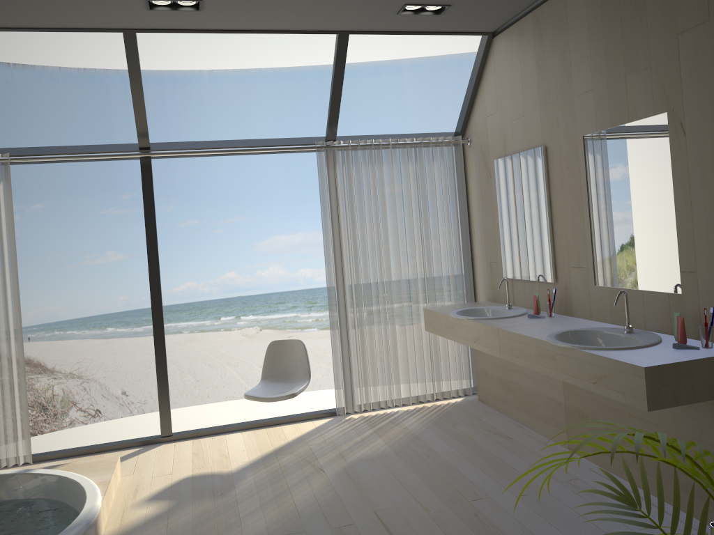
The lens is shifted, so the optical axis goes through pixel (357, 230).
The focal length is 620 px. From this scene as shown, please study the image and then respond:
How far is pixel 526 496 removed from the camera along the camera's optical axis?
10.2 ft

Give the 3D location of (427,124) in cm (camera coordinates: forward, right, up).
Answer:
(1496, 171, 257)

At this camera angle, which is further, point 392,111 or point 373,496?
point 392,111

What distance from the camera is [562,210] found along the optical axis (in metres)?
3.80

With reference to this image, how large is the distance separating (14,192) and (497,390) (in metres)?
11.9

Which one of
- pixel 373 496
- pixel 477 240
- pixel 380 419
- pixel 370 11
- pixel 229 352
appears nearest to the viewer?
pixel 373 496

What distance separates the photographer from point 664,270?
3012mm

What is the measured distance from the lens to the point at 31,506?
3411 mm

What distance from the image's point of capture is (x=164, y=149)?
446cm

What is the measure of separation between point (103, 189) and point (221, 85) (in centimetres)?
362

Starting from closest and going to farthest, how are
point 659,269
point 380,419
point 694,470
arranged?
point 694,470 < point 659,269 < point 380,419

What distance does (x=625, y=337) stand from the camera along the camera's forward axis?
304cm

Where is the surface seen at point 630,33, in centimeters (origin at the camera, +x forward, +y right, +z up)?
(311, 138, 100)

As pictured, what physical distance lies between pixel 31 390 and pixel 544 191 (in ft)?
41.1

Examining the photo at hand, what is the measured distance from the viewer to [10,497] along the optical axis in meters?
3.54

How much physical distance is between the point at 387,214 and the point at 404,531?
8.17 ft

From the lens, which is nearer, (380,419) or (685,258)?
(685,258)

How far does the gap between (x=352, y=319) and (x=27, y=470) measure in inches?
90.3

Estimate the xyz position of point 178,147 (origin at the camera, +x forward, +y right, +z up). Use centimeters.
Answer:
(450, -130, 61)

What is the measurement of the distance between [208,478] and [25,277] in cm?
1108

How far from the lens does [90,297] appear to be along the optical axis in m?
13.6

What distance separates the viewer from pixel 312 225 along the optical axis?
14921 mm

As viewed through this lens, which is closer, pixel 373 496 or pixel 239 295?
pixel 373 496
